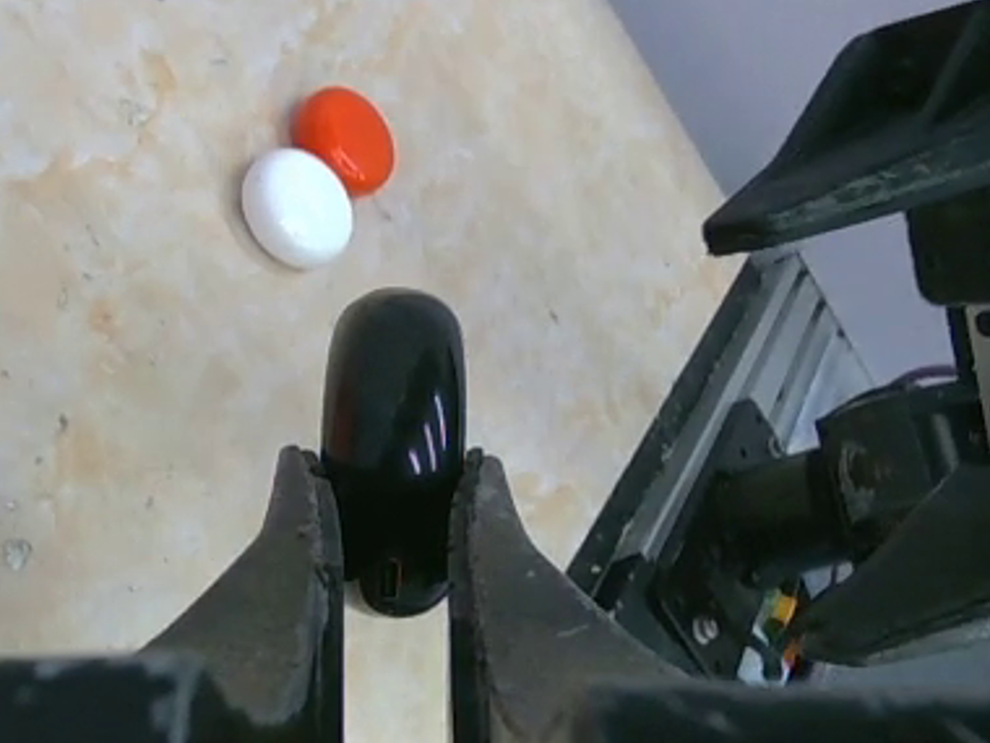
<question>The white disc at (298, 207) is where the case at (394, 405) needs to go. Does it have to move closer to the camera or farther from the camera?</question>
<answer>Farther</answer>
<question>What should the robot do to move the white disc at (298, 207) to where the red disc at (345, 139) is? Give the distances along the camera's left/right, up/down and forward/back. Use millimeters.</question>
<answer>Right by 16 mm / up by 33 mm / forward by 34 mm</answer>
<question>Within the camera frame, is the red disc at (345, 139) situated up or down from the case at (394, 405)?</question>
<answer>Up</answer>
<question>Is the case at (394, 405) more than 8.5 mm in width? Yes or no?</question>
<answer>Yes</answer>
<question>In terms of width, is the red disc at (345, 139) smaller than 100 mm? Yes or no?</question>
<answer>Yes</answer>
